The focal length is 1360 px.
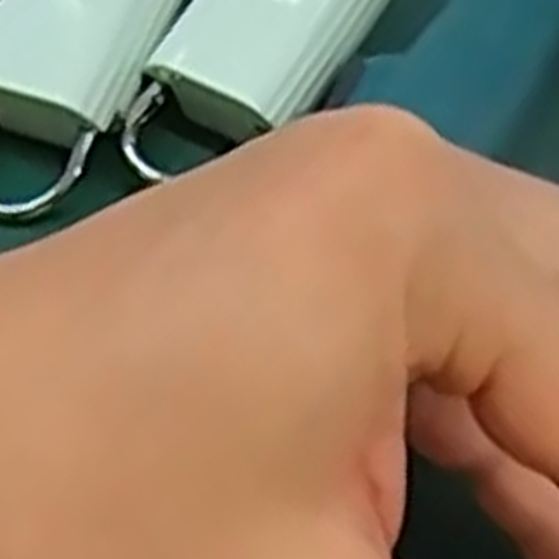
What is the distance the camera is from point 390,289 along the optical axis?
0.165m

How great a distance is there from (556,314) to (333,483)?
37mm

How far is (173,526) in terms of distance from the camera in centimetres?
15.8

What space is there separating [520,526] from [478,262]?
0.302 ft

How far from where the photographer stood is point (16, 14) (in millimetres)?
331

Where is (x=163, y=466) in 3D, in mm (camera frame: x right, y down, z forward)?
(-13, 21, 158)

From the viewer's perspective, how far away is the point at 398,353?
16.9 cm

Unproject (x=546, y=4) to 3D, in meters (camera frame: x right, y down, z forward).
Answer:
(0.065, -0.067, 0.325)

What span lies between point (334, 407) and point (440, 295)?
0.019 metres

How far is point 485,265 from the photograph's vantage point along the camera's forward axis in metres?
0.170

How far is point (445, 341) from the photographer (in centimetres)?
17.3

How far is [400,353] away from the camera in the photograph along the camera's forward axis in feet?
0.557

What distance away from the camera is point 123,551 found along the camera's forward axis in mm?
160

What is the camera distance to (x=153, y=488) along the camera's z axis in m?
0.158

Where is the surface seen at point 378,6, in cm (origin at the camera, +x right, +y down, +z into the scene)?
(2.5, -6.9, 33.8)
